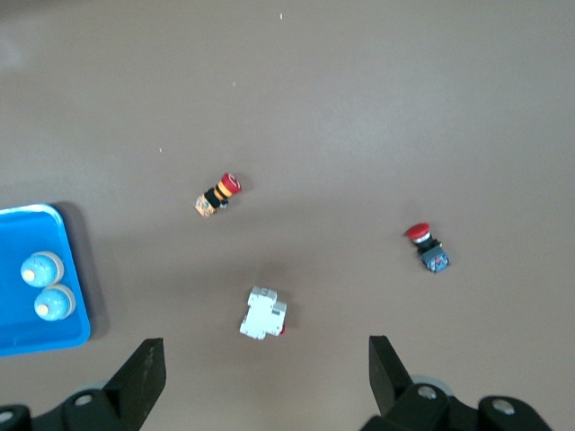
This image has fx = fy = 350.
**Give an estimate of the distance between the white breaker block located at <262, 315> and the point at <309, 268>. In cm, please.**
11.3

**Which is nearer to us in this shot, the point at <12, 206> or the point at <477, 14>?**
point at <477, 14>

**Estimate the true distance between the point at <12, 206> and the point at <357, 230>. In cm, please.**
62.0

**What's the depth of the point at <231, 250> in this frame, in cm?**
60.8

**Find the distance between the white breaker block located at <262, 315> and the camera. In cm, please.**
58.6

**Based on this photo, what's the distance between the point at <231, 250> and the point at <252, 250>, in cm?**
3.6

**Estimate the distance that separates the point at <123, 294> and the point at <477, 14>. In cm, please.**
75.1

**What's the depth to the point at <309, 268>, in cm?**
60.3

